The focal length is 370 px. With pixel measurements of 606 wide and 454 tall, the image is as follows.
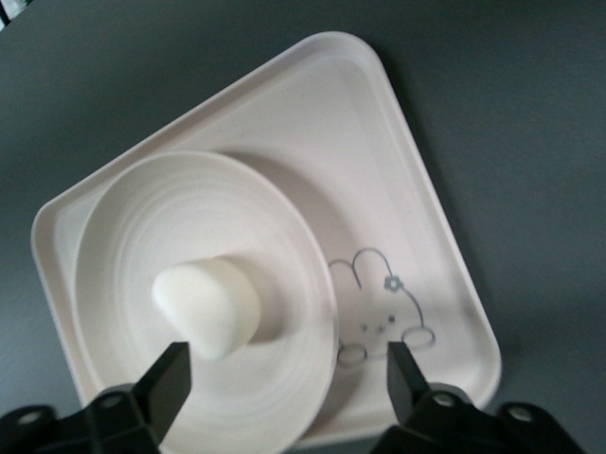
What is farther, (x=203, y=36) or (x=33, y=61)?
(x=33, y=61)

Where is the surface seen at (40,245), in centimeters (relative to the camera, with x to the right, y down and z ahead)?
(-22.0, 1.4, 30.0)

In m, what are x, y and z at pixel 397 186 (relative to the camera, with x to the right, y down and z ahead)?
(0.050, -0.023, 0.199)

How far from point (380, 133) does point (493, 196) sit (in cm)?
6.7

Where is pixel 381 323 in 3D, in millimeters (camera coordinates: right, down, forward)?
(43, 54, 208)

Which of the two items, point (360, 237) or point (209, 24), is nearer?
point (360, 237)

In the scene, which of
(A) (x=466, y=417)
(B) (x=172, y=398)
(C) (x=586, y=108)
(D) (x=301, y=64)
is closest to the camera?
(A) (x=466, y=417)

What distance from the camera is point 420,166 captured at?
19.2 centimetres

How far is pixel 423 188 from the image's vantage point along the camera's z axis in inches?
7.63

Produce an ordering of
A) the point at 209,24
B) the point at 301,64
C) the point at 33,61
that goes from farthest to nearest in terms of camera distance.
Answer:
1. the point at 33,61
2. the point at 209,24
3. the point at 301,64

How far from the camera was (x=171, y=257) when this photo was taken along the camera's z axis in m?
0.256

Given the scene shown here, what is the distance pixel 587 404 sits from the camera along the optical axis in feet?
0.586

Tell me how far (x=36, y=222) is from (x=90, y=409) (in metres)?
0.253

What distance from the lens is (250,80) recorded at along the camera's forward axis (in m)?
0.228

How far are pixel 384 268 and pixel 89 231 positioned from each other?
0.681ft

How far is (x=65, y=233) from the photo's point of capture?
30.0cm

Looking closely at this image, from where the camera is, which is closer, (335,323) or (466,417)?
(466,417)

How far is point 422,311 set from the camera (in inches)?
7.79

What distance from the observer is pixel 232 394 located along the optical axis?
0.808 feet

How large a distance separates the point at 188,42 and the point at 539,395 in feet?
0.976

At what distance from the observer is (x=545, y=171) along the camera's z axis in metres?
0.178

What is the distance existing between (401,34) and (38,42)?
29.4 centimetres

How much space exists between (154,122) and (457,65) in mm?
200
